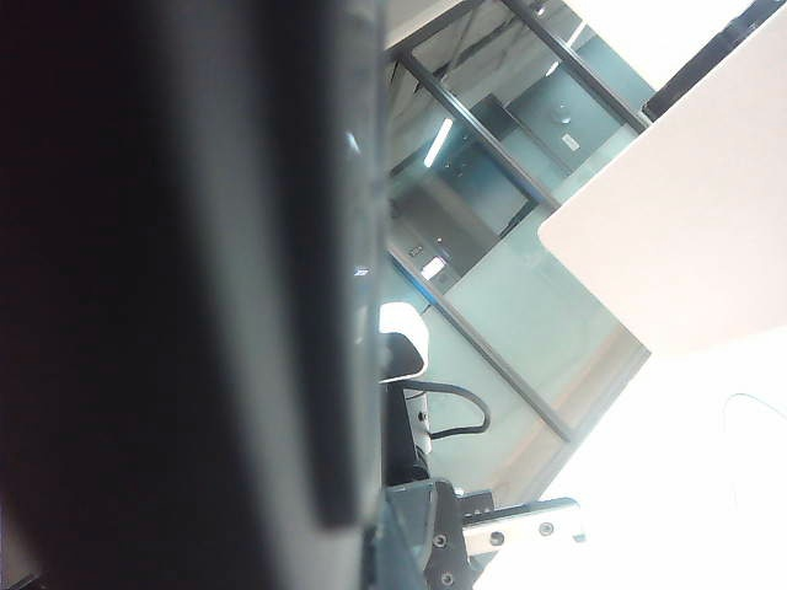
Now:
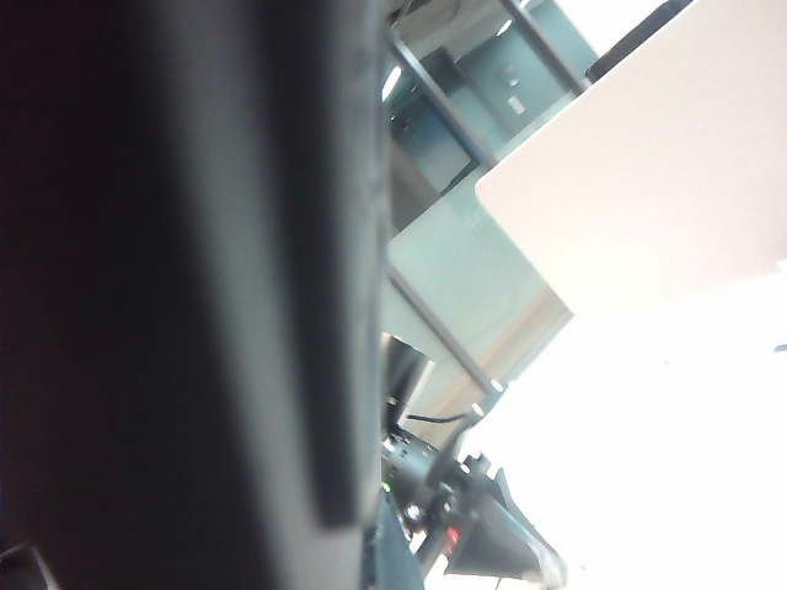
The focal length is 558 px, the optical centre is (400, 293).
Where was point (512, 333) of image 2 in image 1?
[585, 373]
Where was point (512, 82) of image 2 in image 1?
[564, 121]
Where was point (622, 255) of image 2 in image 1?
[701, 288]
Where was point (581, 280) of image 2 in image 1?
[657, 317]
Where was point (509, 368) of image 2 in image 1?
[587, 409]
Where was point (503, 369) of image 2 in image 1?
[580, 411]
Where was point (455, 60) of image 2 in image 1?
[505, 106]
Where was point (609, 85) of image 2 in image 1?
[670, 121]
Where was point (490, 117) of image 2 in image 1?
[544, 157]
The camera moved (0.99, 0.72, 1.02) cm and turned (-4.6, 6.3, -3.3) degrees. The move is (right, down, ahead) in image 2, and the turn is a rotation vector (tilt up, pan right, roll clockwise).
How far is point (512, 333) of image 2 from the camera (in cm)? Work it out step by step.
In image 1: (585, 373)
Lens distortion: small
Without the rotation = (585, 373) rotated by (4.6, -6.3, 3.3) degrees = (514, 334)
Parallax in x = 514 - 512 = 2 px, too small to triangulate
Estimated depth: about 316.6 cm
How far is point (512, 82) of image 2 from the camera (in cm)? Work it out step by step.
In image 1: (564, 121)
Lens distortion: small
Without the rotation = (564, 121) rotated by (4.6, -6.3, 3.3) degrees = (514, 84)
Parallax in x = 514 - 512 = 2 px, too small to triangulate
Estimated depth: about 355.5 cm
